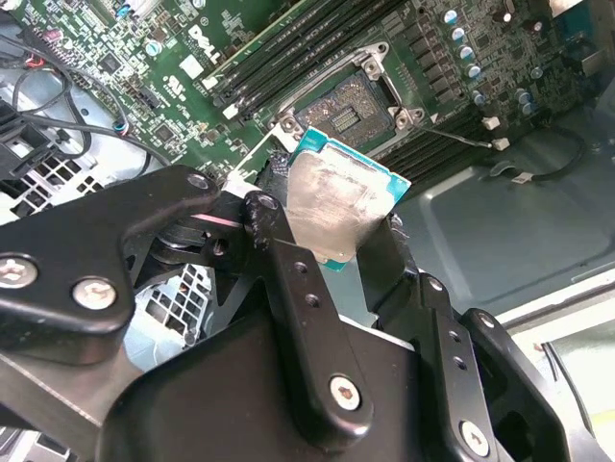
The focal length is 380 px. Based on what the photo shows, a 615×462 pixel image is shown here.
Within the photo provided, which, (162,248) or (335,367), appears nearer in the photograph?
(335,367)

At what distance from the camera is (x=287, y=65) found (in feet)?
0.87

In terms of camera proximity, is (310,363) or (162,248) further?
(162,248)

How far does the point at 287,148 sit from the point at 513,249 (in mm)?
169

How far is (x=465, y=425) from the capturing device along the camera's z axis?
6.7 centimetres

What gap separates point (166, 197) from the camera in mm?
94

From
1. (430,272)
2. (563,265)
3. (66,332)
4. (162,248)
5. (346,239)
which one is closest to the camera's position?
(66,332)

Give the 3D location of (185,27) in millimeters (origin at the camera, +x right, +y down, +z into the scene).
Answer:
(-80, -135, 254)

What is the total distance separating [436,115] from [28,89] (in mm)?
304

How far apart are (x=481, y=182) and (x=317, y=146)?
0.680 ft

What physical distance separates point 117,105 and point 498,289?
11.10 inches

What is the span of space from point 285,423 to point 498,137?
28.1 centimetres

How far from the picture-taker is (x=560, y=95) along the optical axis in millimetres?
275

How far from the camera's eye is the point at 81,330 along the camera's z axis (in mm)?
58

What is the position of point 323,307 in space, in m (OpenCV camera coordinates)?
(0.004, 0.016, 0.079)

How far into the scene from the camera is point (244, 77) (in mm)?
266

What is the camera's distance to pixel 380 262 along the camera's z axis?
0.14 meters

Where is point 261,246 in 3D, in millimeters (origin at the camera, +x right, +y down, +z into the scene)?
(-11, 4, 97)

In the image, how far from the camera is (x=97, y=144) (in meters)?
0.32

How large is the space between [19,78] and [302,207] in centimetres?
25.0

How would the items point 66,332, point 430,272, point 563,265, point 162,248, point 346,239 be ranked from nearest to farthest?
point 66,332
point 162,248
point 346,239
point 563,265
point 430,272

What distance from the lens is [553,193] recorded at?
245 mm

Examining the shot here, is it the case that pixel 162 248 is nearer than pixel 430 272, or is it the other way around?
pixel 162 248
